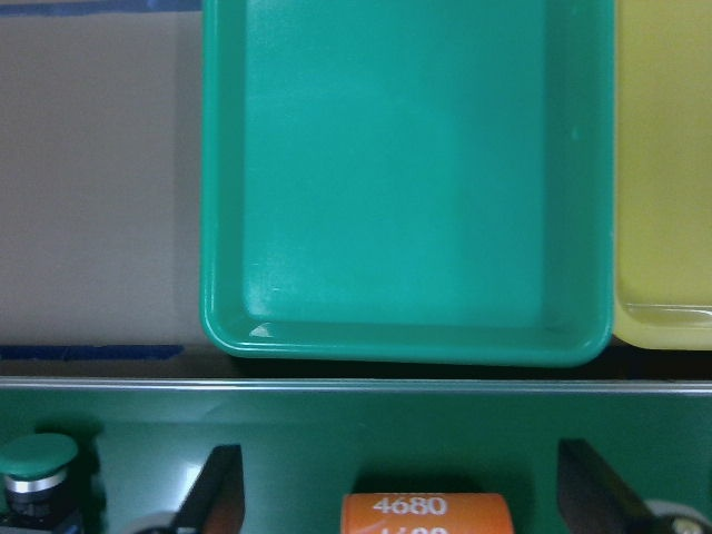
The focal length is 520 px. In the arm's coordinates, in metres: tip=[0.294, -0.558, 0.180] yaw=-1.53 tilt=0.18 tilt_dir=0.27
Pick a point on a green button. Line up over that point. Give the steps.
Green button: at (33, 456)
Going straight down, the gripper lands at: (391, 388)
Error right in the picture ≈ -0.192 m
Error up in the picture ≈ -0.032 m
Picture right, in the arm's axes = (cos(yaw), sin(yaw)) = (cos(-1.53), sin(-1.53)) = (0.041, -0.999)
Picture up, in the arm's axes = (-sin(yaw), cos(yaw)) = (0.999, 0.041)
Move = error right · picture right + error up · picture up = -0.192 · (0.041, -0.999) + (-0.032) · (0.999, 0.041) = (-0.040, 0.190) m
Goal = tip + move = (0.294, -0.558) + (-0.040, 0.190) = (0.254, -0.368) m
Length of the move = √((-0.040)² + 0.190²) = 0.194 m
Lined up already (within 0.02 m)? 0.194 ≥ 0.02, so no
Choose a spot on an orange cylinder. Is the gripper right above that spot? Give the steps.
Orange cylinder: at (367, 512)
Going straight down, the gripper lands at: (391, 388)
Error right in the picture ≈ -0.013 m
Error up in the picture ≈ -0.055 m
Picture right, in the arm's axes = (cos(yaw), sin(yaw)) = (cos(-1.53), sin(-1.53)) = (0.041, -0.999)
Picture up, in the arm's axes = (-sin(yaw), cos(yaw)) = (0.999, 0.041)
Move = error right · picture right + error up · picture up = -0.013 · (0.041, -0.999) + (-0.055) · (0.999, 0.041) = (-0.055, 0.011) m
Goal = tip + move = (0.294, -0.558) + (-0.055, 0.011) = (0.239, -0.547) m
Length of the move = √((-0.055)² + 0.011²) = 0.056 m
Lined up (within 0.02 m)? 0.056 ≥ 0.02, so no
